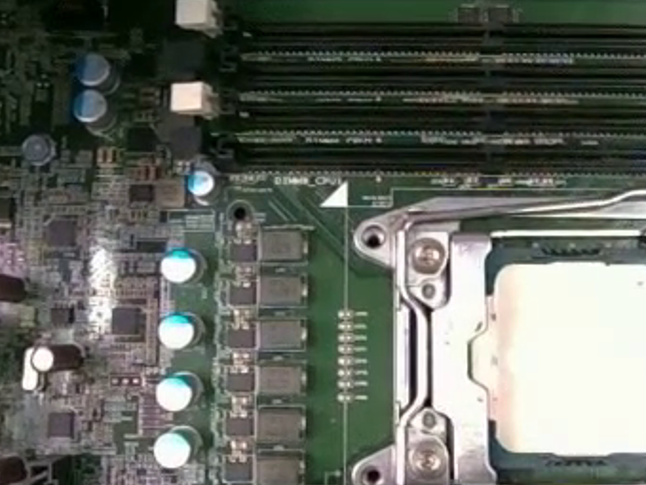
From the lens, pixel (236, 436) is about 7.1 inches away.
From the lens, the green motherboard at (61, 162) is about 7.6 inches away.
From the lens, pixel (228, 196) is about 7.4 inches away.
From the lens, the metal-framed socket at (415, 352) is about 7.0 inches away.
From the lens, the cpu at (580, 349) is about 6.7 inches away.
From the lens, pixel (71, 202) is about 7.5 inches away.
